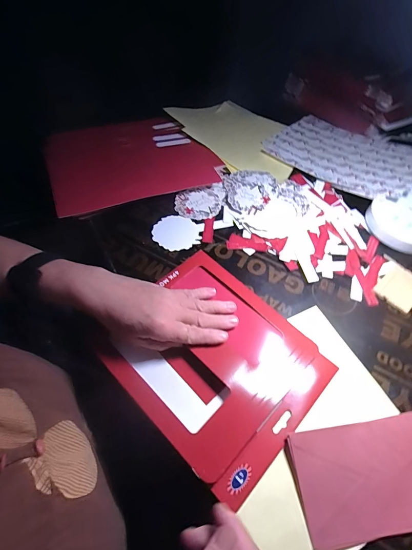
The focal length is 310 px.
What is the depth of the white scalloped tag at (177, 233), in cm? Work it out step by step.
Opposite edges: (151, 232), (202, 232)
Actual size ≈ 7.8 cm
Size in the image = 202 − 151 = 51 px
Distance = focal length × actual size ÷ size in the image = 310 × 7.8 ÷ 51 = 47.4 cm
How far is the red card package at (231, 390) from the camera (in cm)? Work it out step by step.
Opposite edges: (103, 340), (254, 488)
Actual size ≈ 24.6 cm
Size in the image = √((254 − 103)² + (488 − 340)²) = 211 px
Distance = focal length × actual size ÷ size in the image = 310 × 24.6 ÷ 211 = 36.1 cm
